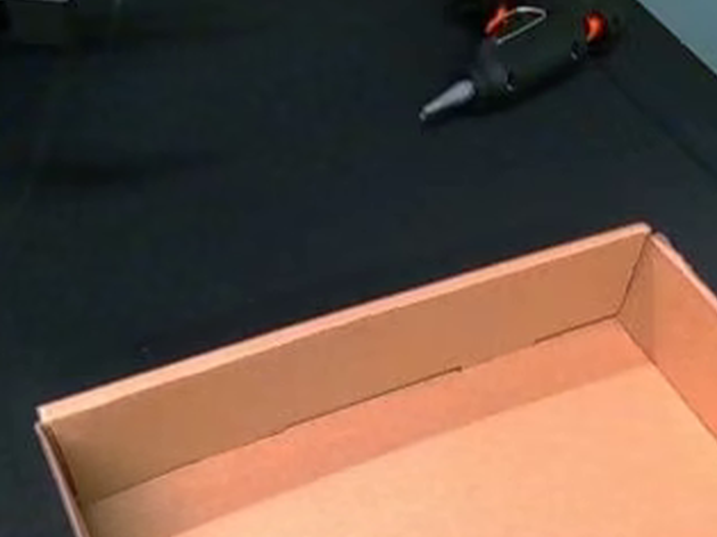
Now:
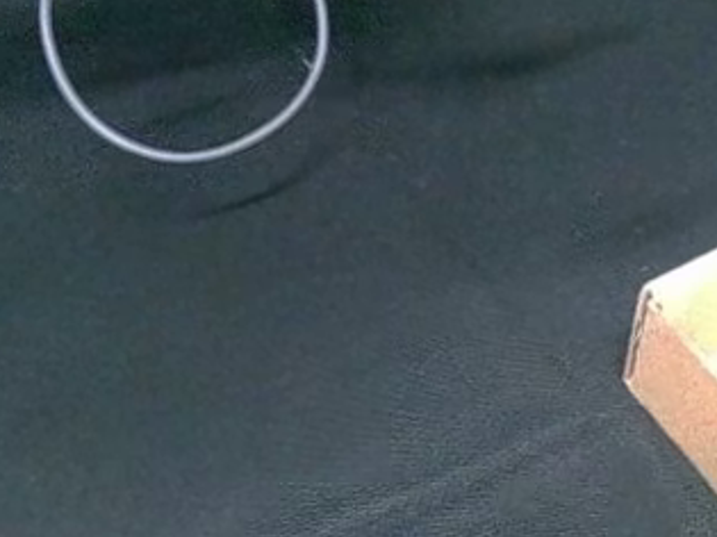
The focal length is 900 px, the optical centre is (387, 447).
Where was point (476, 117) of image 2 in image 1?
[39, 221]
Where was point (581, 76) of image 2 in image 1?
[154, 196]
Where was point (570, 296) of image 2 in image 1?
hidden
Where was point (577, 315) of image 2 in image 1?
hidden
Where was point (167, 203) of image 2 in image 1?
out of view
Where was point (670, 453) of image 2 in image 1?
out of view
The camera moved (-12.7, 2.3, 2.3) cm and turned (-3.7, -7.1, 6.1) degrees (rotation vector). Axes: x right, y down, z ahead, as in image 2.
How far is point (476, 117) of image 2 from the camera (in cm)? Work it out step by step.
In image 1: (39, 221)
Lens distortion: small
With the camera's turn undone = (39, 221) rotated by (3.7, 7.1, -6.1) degrees = (133, 201)
Shift in x = 133 - 476 = -343 px
Pixels from centre = 133 - 387 = -254 px
Depth = (focal length * move right - pixels from centre * move ahead) / shift = (900 * (-12.7) - (-254) * 2.3) / (-343) = (-11430 - (-584.2)) / (-343) = -10845.8 / (-343) = 31.6 cm
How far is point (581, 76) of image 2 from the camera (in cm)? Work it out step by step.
In image 1: (154, 196)
Lens distortion: small
With the camera's turn undone = (154, 196) rotated by (3.7, 7.1, -6.1) degrees = (238, 160)
Shift in x = 238 - 581 = -343 px
Pixels from centre = 238 - 387 = -149 px
Depth = (focal length * move right - pixels from centre * move ahead) / shift = (900 * (-12.7) - (-149) * 2.3) / (-343) = (-11430 - (-342.7)) / (-343) = -11087.3 / (-343) = 32.3 cm
